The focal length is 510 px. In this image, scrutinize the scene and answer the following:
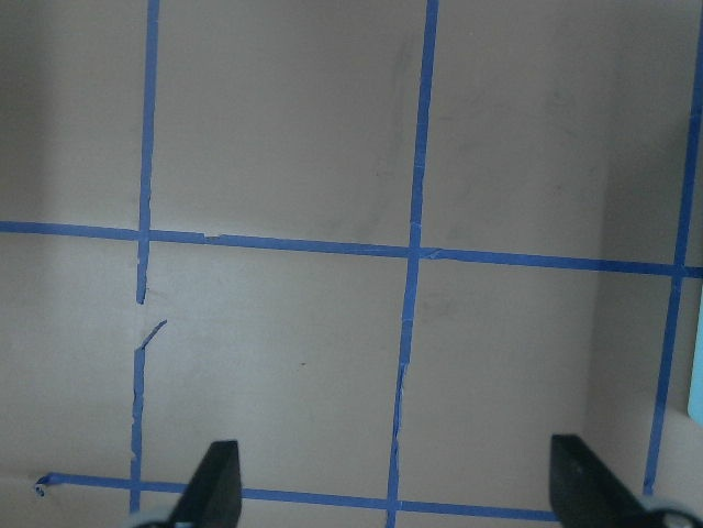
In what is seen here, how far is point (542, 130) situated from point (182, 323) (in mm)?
368

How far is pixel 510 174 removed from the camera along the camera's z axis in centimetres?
45.2

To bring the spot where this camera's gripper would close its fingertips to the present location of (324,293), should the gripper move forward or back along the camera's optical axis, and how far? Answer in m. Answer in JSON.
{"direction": "forward", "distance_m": 0.305}

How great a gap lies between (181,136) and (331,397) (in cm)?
27.3

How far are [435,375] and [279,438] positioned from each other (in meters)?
0.158

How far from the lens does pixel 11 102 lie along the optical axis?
1.486 ft

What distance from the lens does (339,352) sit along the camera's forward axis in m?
0.469

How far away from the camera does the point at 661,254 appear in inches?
17.95

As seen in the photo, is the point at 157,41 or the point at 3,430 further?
the point at 3,430

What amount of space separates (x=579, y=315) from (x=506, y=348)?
7.2 cm

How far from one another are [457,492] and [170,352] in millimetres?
300

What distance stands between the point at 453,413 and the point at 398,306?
11.3 centimetres

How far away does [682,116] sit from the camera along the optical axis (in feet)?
1.457

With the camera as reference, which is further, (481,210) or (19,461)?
(19,461)

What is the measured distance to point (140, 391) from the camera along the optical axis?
47.6 centimetres

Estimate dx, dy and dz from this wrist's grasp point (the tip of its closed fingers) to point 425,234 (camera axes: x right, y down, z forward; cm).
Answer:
(5.0, -8.3, 29.8)

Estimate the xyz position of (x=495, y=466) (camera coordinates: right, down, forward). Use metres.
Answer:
(0.129, 0.194, 0.477)

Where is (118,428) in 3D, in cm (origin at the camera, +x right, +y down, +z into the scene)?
(-22.7, 15.9, 47.9)

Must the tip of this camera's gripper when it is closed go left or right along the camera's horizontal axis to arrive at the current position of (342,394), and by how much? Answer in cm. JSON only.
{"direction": "left", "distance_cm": 2.6}

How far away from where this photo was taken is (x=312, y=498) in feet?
1.584

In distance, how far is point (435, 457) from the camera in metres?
0.477

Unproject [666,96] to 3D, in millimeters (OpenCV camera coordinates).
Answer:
(270, -144, 443)

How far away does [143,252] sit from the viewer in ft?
1.520

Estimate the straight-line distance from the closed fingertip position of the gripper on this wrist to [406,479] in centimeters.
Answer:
35.3

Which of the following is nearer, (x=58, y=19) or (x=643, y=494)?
(x=58, y=19)
